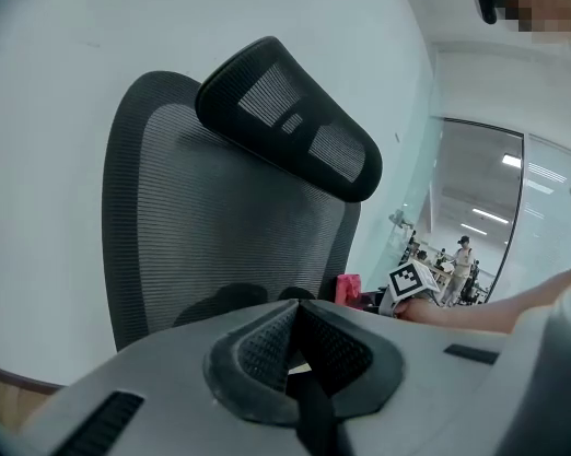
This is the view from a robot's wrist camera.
**Camera-to-point column 213, row 324 range? (in inches)**
3.0 inches

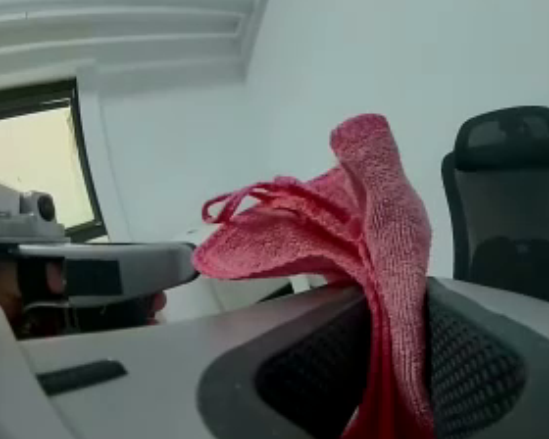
**Camera-to-point column 218, row 91 range? (in inches)**
77.7 inches

